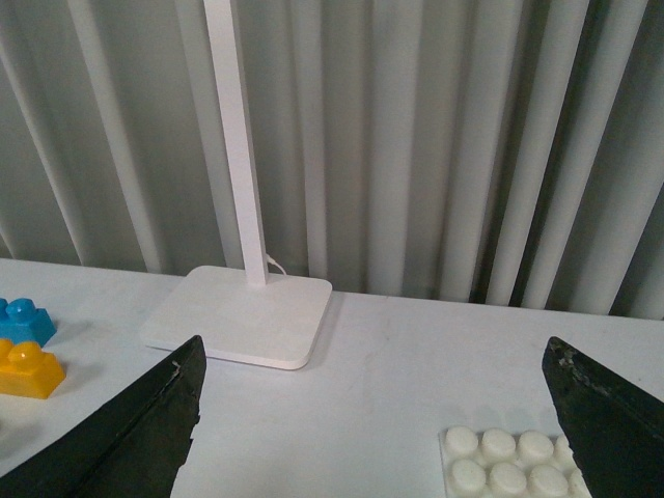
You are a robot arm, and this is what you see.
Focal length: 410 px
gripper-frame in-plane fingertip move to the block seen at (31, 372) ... 303 mm to the left, then 231 mm down
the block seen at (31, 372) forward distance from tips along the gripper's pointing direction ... 211 mm
